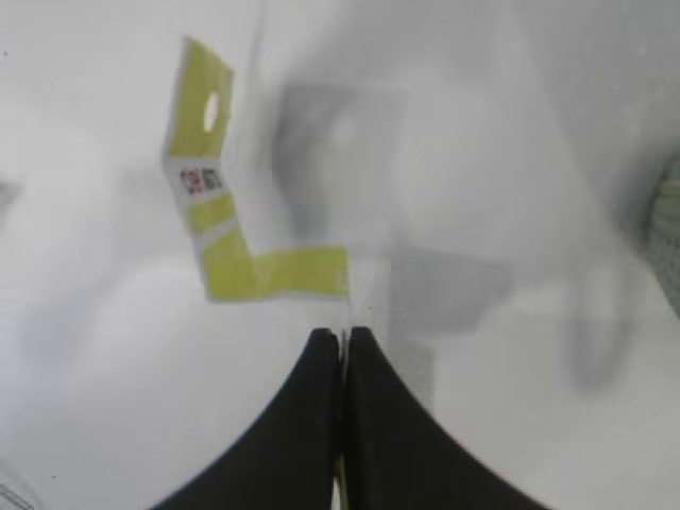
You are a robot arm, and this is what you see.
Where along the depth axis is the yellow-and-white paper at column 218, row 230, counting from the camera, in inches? around 5.5 in
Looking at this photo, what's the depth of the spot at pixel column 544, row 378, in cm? around 14.6 cm
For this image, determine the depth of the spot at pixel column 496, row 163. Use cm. around 13.6 cm
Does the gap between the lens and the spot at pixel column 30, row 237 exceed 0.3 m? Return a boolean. false
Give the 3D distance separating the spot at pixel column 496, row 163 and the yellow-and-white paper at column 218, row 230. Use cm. around 7.5 cm
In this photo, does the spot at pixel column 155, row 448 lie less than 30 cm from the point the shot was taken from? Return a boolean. true
